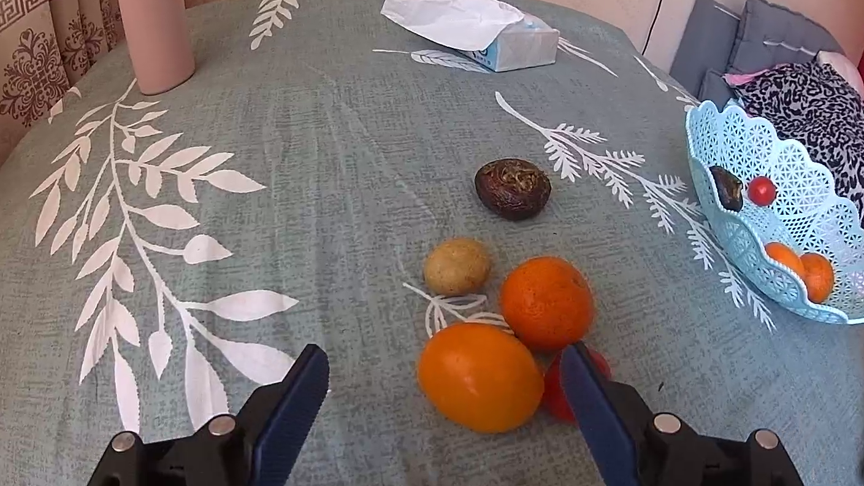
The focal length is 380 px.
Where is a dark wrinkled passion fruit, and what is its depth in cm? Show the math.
Location: (511, 187)
Edges: (480, 168), (543, 205)
Apparent size = sqrt((543 - 480)^2 + (205 - 168)^2) = 73 px
Actual size ≈ 4.0 cm
Distance from the camera = focal length * actual size / apparent size = 380 * 4.0 / 73 = 20.8 cm
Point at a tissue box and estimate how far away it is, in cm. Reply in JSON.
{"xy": [528, 43], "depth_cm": 31.3}
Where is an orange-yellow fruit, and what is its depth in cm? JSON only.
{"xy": [477, 373], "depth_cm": 11.4}
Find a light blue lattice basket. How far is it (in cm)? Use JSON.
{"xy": [739, 146], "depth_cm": 25.5}
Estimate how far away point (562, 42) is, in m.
0.42
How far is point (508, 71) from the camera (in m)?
0.33
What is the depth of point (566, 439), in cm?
12.8
